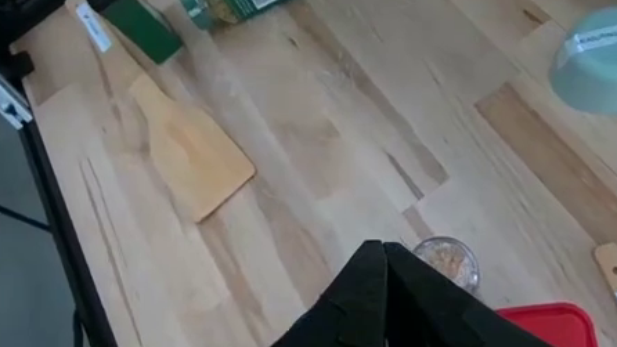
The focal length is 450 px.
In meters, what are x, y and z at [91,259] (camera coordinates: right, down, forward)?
(-0.176, 0.070, 0.377)

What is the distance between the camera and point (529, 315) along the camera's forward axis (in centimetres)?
19.2

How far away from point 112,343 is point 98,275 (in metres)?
0.056

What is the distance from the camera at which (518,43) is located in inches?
12.61

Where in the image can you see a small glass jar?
[446, 261]

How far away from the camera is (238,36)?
1.332ft

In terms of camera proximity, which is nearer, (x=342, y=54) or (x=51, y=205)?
(x=342, y=54)

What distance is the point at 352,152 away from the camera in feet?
1.099

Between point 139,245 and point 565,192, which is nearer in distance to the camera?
point 565,192

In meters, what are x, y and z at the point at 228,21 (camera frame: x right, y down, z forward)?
(-0.070, -0.136, 0.409)

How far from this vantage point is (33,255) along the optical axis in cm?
137.8

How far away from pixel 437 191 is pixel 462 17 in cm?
14.2

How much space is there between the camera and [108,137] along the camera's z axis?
0.415 meters

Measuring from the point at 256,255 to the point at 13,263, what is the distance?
137.0 cm

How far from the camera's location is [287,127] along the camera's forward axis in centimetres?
36.0

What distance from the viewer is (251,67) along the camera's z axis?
1.282ft

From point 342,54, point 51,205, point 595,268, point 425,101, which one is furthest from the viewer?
point 51,205

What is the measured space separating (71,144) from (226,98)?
15.7 cm
